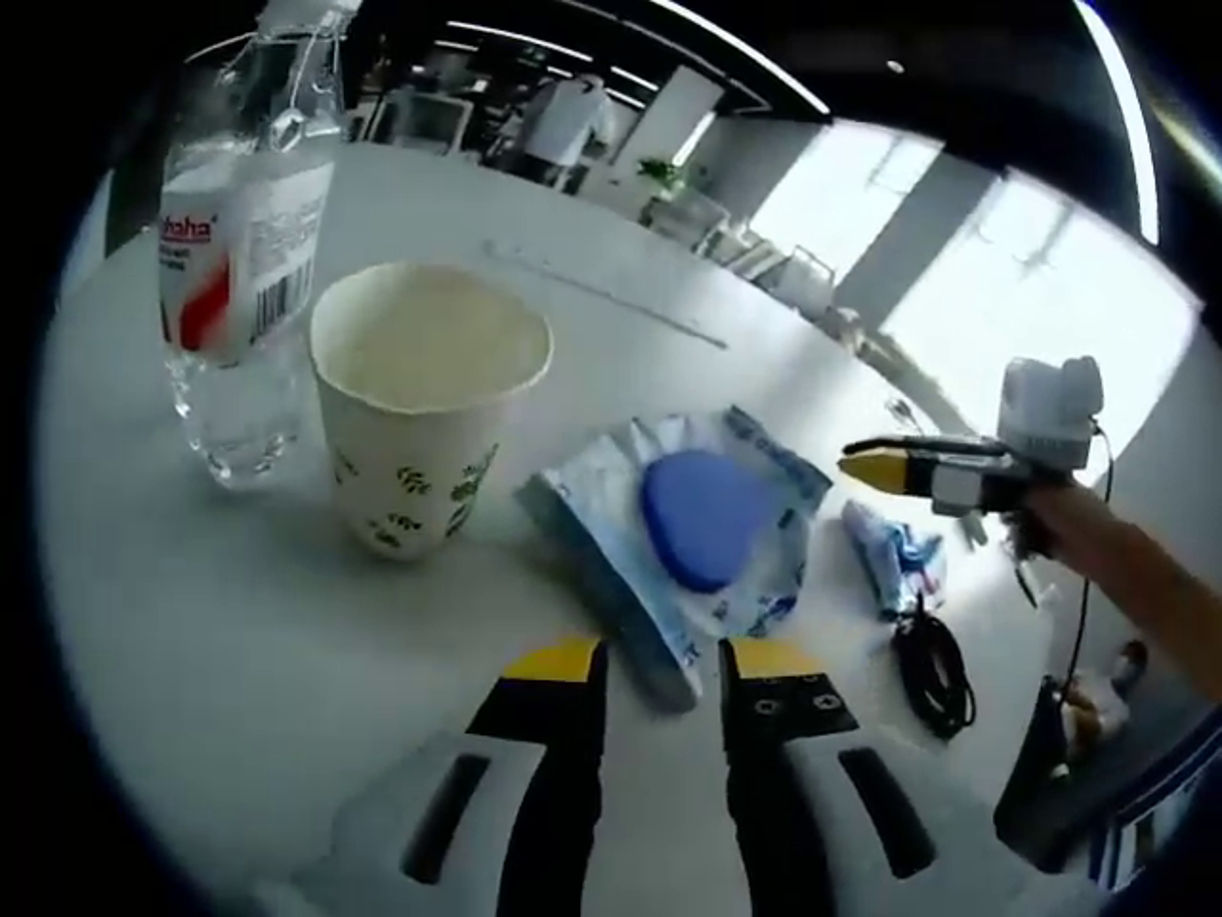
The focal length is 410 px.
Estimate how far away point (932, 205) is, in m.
1.935
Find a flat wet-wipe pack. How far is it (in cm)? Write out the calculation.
Pixel: (697, 526)
Edge pixels: (631, 423), (769, 631)
Span in the image = √((769 − 631)² + (631 − 423)²) = 250 px
Actual span ≈ 13.0 cm
Distance = focal length × actual span / span in the image = 410 × 13.0 / 250 = 21.3 cm
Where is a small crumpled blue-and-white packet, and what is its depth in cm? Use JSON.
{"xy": [894, 560], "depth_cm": 26.6}
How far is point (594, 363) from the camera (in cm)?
28.0
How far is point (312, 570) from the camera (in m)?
0.099
